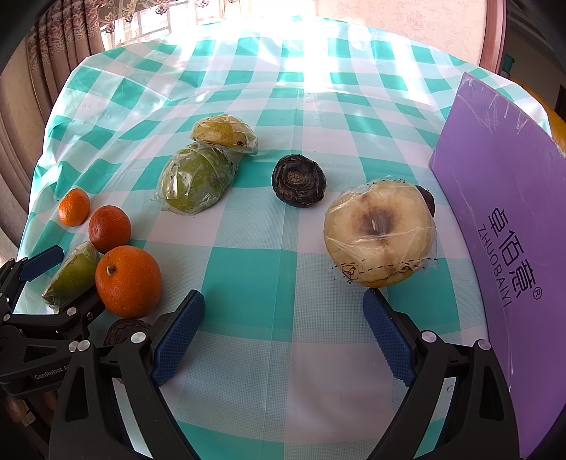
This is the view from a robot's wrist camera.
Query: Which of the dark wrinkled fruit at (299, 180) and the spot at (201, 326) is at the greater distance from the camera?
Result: the dark wrinkled fruit at (299, 180)
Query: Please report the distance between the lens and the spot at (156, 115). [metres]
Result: 0.293 metres
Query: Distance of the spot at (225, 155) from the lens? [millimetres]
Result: 161 millimetres
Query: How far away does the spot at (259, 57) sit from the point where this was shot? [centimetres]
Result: 38.9 centimetres
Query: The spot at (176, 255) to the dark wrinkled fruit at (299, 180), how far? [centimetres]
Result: 9.9 centimetres
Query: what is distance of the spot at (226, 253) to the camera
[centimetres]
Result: 13.7 centimetres
